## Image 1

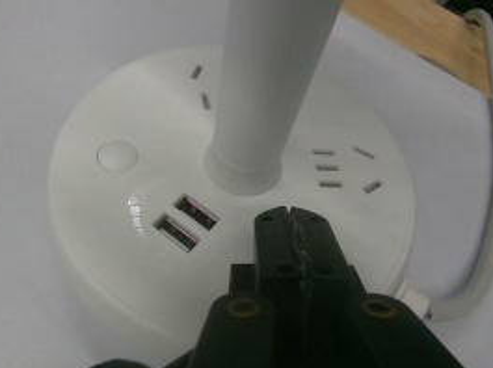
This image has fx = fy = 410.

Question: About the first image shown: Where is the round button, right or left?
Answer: left

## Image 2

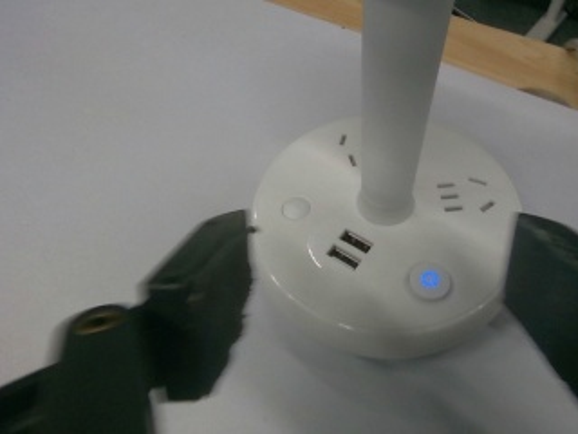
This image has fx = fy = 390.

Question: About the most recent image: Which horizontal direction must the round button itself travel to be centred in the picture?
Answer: left

